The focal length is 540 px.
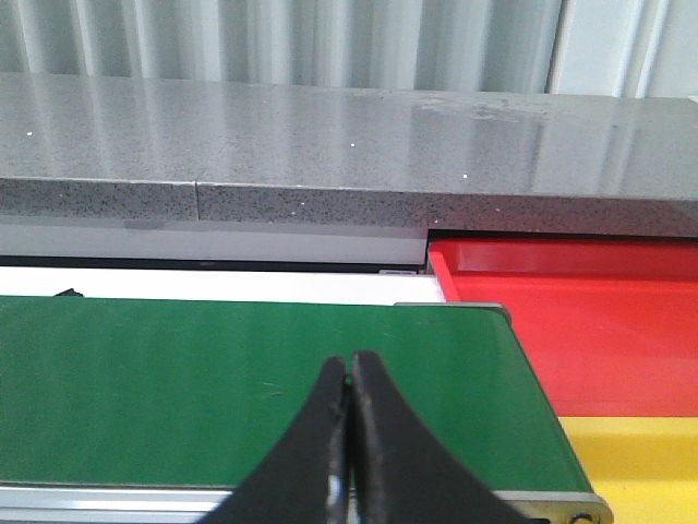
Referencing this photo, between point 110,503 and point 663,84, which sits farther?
point 663,84

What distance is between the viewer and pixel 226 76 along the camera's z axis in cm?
95.5

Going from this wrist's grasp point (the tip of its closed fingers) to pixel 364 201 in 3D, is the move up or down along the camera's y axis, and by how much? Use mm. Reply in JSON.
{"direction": "up", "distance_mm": 77}

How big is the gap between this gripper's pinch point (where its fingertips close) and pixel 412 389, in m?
0.177

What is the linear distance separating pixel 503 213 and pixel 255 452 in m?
0.348

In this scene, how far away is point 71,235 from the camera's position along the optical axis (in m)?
0.529

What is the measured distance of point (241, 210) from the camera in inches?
19.96

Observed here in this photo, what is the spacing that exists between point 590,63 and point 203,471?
3.115 feet

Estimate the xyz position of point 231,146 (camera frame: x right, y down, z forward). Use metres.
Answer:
(-0.129, -0.115, 0.606)

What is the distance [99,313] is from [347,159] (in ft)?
1.045

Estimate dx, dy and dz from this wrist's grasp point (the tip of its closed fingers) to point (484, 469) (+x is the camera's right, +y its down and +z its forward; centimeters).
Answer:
(5.8, 6.5, 12.2)

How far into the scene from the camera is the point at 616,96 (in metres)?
0.961

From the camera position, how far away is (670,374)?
40.8 centimetres

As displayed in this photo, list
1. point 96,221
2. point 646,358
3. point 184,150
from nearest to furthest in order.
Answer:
point 646,358
point 96,221
point 184,150

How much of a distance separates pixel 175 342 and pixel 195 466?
95mm

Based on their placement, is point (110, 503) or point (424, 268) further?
point (424, 268)

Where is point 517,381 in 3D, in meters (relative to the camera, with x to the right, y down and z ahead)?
(0.094, 0.072, 0.294)

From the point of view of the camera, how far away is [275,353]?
308 mm

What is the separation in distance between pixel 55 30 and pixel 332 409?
106.2 cm

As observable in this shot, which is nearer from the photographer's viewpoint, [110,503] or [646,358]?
[110,503]

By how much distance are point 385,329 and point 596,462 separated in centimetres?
14.3

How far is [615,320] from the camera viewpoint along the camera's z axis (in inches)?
18.74

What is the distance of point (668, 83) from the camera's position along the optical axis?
0.946 m

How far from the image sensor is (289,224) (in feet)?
1.689

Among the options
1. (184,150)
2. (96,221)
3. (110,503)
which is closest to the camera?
(110,503)

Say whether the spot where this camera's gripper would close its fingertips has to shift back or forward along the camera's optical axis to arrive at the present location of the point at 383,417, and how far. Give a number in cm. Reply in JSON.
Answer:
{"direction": "back", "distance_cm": 3.1}

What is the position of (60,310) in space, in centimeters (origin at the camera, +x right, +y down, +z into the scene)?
(-17.9, 3.8, 34.0)
